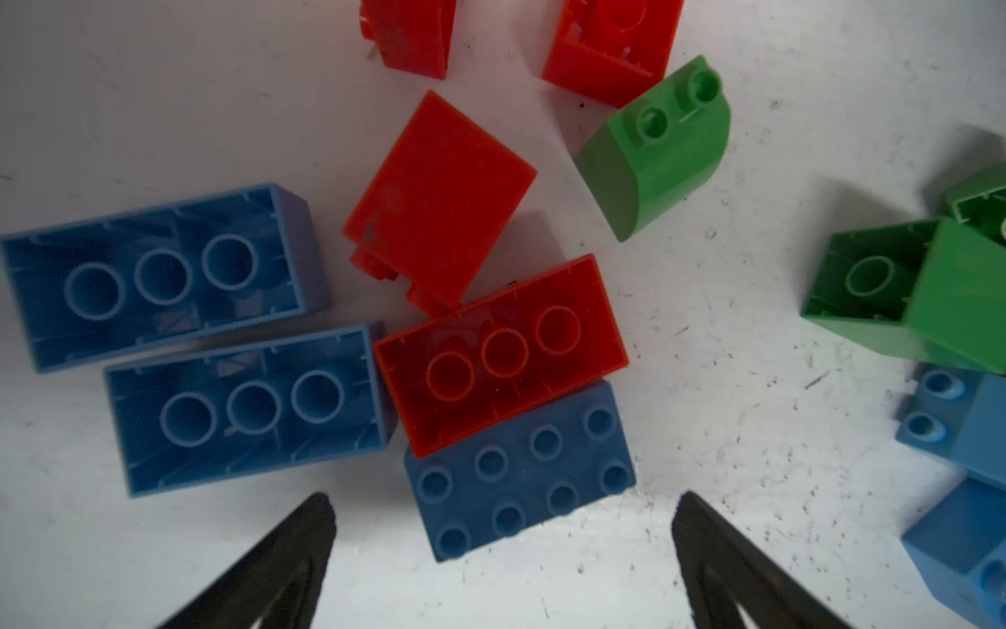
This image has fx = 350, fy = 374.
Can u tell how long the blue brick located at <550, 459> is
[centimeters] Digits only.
6.2
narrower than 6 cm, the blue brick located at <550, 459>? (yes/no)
yes
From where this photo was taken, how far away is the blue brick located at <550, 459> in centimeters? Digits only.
10.2
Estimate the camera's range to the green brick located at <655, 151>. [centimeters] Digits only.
9.3
